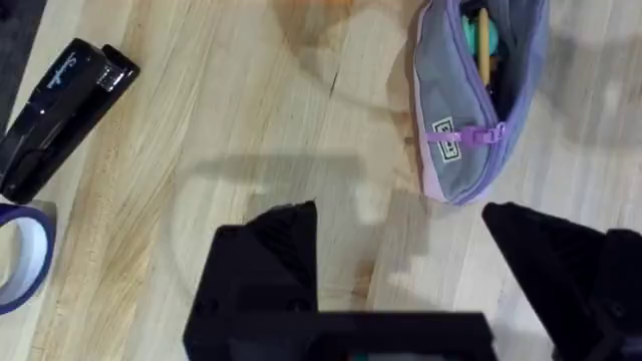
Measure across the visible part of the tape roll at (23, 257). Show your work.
True size ≈ 9.1 cm
Opposite edges: (27, 207), (27, 300)
Apparent size = 300 - 207 = 93 px
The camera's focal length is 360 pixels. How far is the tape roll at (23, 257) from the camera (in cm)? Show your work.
Distance = focal length × true size / apparent size = 360 × 9.1 / 93 = 35.2 cm
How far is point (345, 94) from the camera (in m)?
0.394
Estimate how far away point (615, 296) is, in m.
0.102
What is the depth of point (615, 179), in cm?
40.2
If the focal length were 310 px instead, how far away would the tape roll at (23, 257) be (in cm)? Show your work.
Distance = focal length × true size / apparent size = 310 × 9.1 / 93 = 30.3 cm
